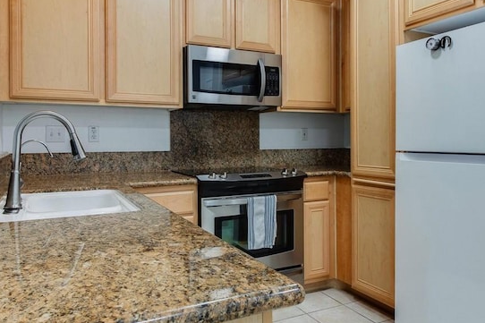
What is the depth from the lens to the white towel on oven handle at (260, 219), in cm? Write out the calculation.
Edges: (262, 195), (262, 249)
Real span parallel to the image plane ≈ 35.3 cm
Span in pixels = 249 − 195 = 54 px
Focal length ≈ 380 px
Distance from the camera = focal length × real span / span in pixels = 380 × 35.3 / 54 = 248.4 cm
